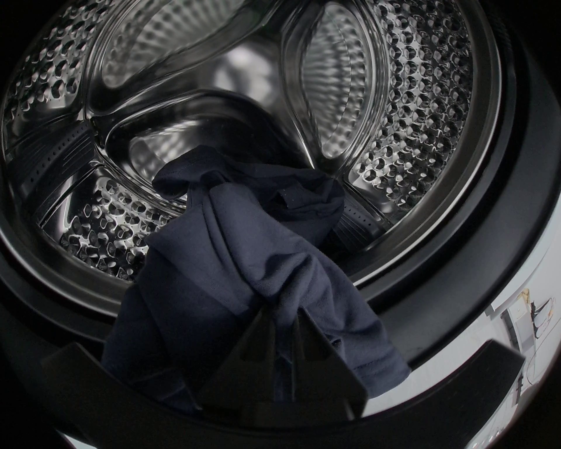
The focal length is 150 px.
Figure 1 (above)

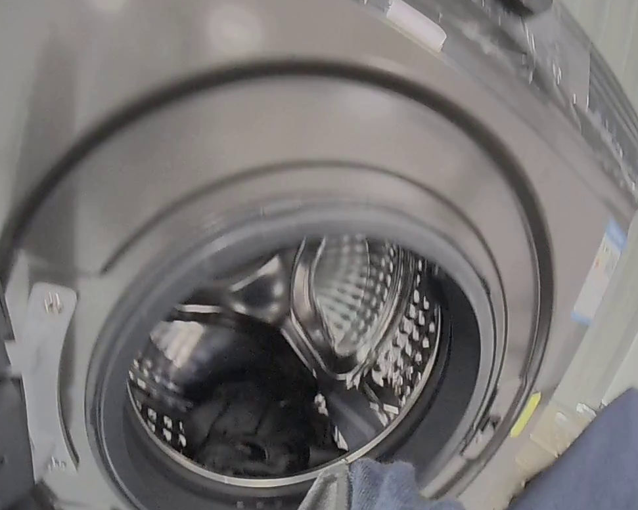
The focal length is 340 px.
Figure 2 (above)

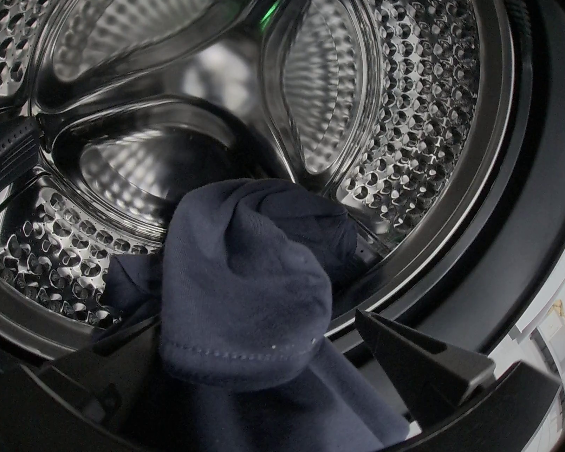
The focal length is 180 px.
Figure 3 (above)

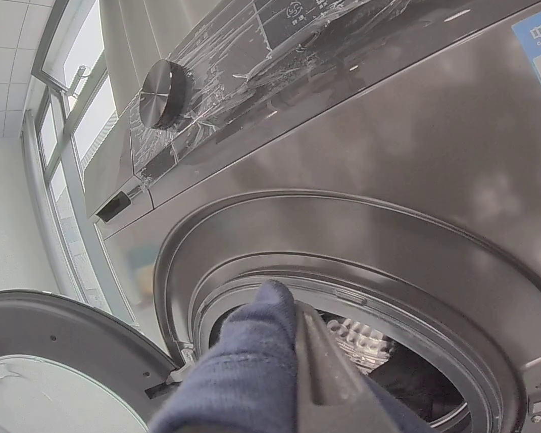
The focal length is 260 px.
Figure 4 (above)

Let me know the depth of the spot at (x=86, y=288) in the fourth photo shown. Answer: Somewhere near 260 cm.
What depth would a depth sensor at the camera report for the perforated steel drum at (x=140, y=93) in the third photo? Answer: Somewhere near 14 cm.
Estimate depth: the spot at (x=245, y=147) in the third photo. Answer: Around 23 cm.
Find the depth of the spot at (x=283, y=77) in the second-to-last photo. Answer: I'd say 18 cm.
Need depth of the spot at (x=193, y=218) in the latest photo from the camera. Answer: Around 23 cm.
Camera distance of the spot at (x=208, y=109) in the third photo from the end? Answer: 16 cm.
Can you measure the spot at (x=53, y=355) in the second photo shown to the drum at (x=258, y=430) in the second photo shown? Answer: Roughly 32 cm in a straight line.
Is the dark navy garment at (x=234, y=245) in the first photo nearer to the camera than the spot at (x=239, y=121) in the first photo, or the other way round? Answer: The dark navy garment at (x=234, y=245) in the first photo.
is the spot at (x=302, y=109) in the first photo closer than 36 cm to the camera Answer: yes
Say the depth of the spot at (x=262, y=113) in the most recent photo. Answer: I'd estimate 16 cm.
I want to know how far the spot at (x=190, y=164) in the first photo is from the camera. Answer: Around 11 cm.
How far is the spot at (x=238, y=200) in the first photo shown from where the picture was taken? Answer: It's 10 cm away.
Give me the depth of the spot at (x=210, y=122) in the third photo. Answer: Roughly 19 cm from the viewpoint.
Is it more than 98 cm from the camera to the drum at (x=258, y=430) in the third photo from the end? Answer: no
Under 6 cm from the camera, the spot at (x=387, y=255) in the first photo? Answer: no
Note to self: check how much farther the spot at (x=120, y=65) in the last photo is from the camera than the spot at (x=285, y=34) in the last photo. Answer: About 90 cm.
